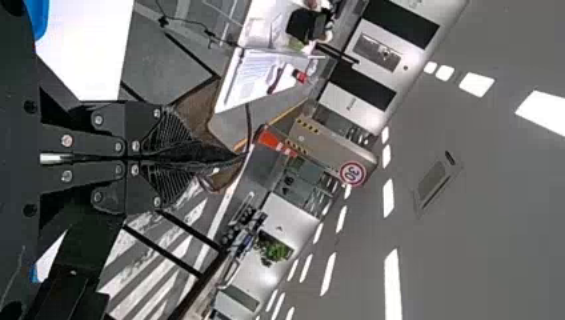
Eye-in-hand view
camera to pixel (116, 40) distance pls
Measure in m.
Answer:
Approximately 0.463 m
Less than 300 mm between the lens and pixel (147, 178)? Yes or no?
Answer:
Yes
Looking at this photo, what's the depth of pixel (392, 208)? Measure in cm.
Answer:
Approximately 513.2 cm
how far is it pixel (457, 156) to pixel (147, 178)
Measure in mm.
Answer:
Approximately 4409 mm
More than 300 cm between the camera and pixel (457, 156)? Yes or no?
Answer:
Yes
